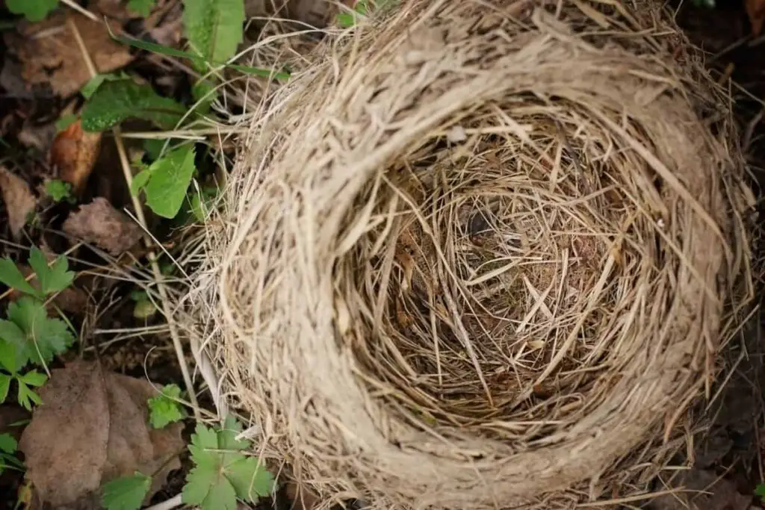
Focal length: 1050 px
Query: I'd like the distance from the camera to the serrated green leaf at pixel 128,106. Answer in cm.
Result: 31.0 centimetres
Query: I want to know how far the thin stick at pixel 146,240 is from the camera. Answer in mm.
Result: 319 millimetres
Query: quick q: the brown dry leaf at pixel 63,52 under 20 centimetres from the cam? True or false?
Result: false
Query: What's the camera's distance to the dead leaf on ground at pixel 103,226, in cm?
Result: 31.5 centimetres
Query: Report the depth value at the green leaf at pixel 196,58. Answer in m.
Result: 0.302 metres
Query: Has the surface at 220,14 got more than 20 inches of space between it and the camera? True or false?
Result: false
